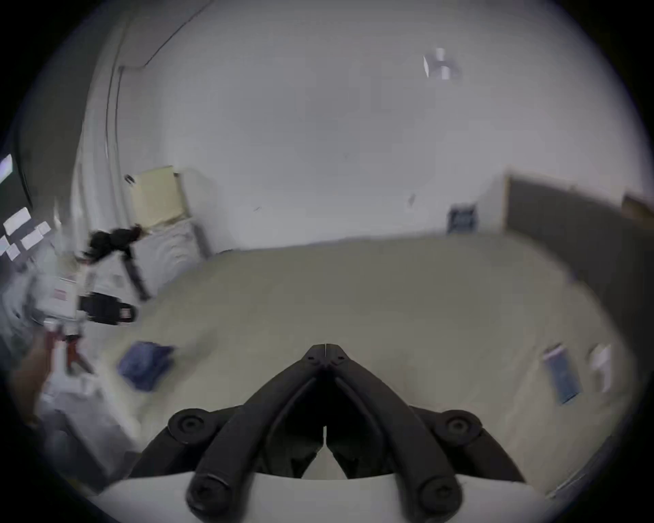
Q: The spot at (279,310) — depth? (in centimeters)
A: approx. 61.9 cm
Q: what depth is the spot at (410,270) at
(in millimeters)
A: approx. 776 mm
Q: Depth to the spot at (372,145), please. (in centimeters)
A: approx. 92.7 cm
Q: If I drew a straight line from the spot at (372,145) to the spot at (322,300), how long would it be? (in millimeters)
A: approx. 863 mm
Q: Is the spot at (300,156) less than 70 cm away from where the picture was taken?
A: no
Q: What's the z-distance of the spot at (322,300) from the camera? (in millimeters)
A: approx. 650 mm
